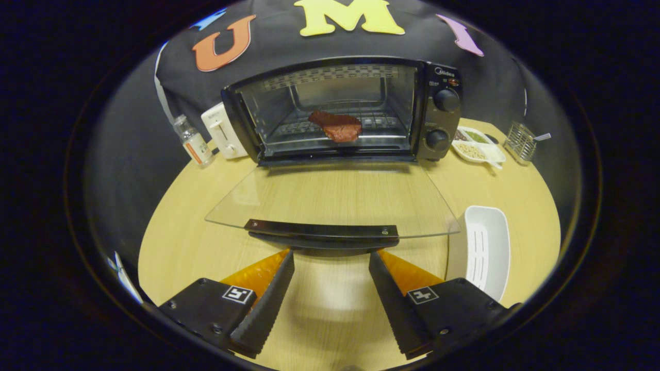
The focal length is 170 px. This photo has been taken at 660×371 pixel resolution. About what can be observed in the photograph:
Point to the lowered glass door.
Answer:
(330,199)

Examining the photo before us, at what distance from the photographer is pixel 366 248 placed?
142mm

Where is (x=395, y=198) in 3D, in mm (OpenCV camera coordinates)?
(85, 16, 223)

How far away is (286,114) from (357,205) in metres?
0.29

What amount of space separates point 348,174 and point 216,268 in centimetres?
27.1

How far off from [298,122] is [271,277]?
1.077ft

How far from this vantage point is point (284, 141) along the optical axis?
10.70 inches

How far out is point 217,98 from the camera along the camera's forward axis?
43.2 cm

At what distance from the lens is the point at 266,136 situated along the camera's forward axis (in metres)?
0.27

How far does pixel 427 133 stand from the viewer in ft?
0.67

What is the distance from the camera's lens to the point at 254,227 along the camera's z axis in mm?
158

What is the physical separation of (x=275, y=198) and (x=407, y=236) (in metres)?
0.20

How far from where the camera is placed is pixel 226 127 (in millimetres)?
279

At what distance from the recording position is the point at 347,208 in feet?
0.72

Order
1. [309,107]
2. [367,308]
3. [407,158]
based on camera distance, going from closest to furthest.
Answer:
1. [367,308]
2. [407,158]
3. [309,107]

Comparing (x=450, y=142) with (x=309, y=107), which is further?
(x=309, y=107)

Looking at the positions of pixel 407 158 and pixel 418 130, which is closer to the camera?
pixel 418 130

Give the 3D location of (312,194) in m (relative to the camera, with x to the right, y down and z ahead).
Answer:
(-0.034, 0.010, 0.250)
